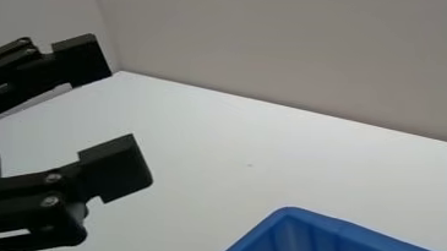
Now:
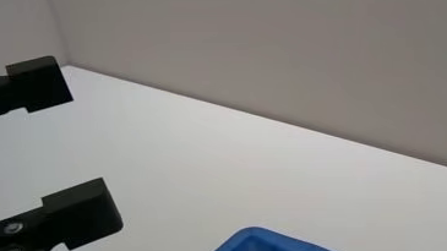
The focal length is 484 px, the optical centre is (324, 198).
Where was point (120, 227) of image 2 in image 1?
[149, 183]
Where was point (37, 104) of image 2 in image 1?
[80, 81]
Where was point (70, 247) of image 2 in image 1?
[105, 201]
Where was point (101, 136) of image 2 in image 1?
[147, 132]
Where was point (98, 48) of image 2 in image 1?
[145, 51]
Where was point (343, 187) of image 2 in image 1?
[380, 173]
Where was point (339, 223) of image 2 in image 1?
[376, 207]
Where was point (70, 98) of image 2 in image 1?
[109, 73]
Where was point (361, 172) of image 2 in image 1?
[398, 157]
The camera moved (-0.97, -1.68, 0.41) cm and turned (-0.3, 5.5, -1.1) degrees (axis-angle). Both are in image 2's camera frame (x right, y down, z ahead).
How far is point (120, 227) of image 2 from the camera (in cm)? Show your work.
In image 1: (149, 183)
Lens distortion: small
Corrected for the turn = (149, 183) rotated by (0.3, -5.5, 1.1) degrees = (95, 176)
Disparity in y = 176 - 227 = -51 px
Pixels from centre = 176 - 198 = -22 px
Depth = (focal length * move down - pixels from centre * move ahead) / disparity = (484 * (-1.68) - (-22) * 0.41) / (-51) = (-813.12 - (-9.02)) / (-51) = -804.1 / (-51) = 15.8 cm
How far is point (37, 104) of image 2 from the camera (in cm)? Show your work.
In image 1: (80, 81)
Lens distortion: small
Corrected for the turn = (80, 81) rotated by (0.3, -5.5, 1.1) degrees = (21, 66)
Disparity in y = 66 - 104 = -38 px
Pixels from centre = 66 - 198 = -132 px
Depth = (focal length * move down - pixels from centre * move ahead) / disparity = (484 * (-1.68) - (-132) * 0.41) / (-38) = (-813.12 - (-54.12)) / (-38) = -759 / (-38) = 20.0 cm
